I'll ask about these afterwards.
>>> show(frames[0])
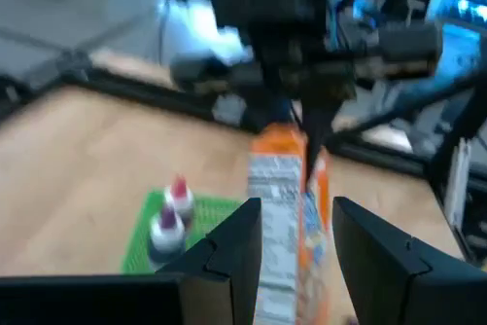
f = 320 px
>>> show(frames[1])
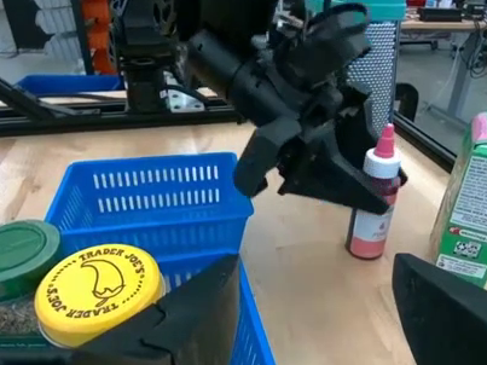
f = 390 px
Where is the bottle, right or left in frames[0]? left
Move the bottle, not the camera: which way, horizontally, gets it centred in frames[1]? left
